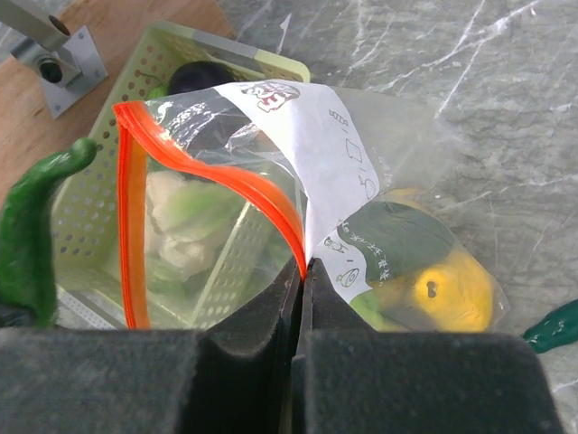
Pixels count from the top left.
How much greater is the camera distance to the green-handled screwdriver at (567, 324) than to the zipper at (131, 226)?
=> 3.4in
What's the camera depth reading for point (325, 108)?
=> 6.3in
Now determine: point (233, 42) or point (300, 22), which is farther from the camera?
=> point (300, 22)
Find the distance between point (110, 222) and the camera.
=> 18.9in
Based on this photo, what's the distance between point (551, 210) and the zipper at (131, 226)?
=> 13.0in
